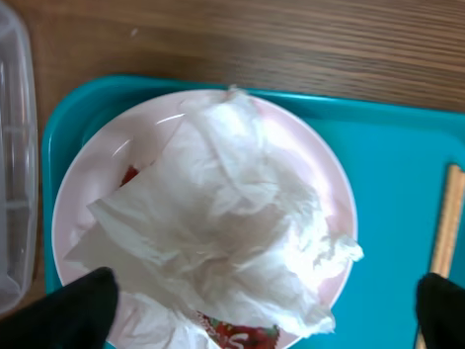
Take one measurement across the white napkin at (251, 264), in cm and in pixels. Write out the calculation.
Physical span ~ 14.0 cm
Opposite edges: (147, 168), (324, 331)
Span in pixels = sqrt((324 - 147)**2 + (331 - 168)**2) = 241 px
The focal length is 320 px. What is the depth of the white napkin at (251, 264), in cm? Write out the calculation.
Depth = focal length * physical span / span in pixels = 320 * 14.0 / 241 = 18.6 cm
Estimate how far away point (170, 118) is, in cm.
18.9
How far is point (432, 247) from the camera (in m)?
0.246
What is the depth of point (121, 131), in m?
0.187
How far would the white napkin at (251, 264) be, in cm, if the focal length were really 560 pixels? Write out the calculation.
Depth = focal length * physical span / span in pixels = 560 * 14.0 / 241 = 32.5 cm
